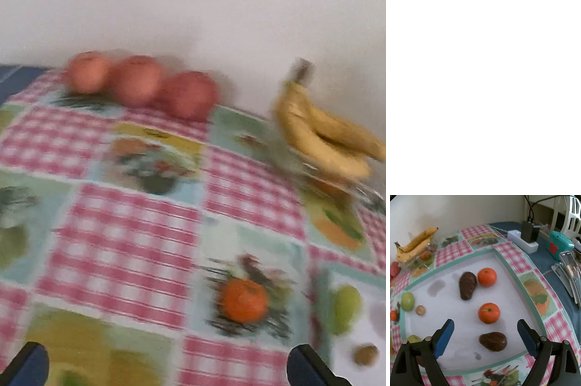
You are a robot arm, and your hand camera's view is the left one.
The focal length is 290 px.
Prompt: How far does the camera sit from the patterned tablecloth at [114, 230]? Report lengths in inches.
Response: roughly 9.7in

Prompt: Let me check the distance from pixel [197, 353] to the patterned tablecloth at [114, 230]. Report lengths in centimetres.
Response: roughly 12.8cm

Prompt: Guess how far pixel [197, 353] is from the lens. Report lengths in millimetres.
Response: roughly 193mm

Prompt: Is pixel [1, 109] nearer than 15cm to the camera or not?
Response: no

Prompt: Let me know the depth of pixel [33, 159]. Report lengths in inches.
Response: roughly 11.0in

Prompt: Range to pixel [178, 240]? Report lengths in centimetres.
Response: roughly 26.0cm

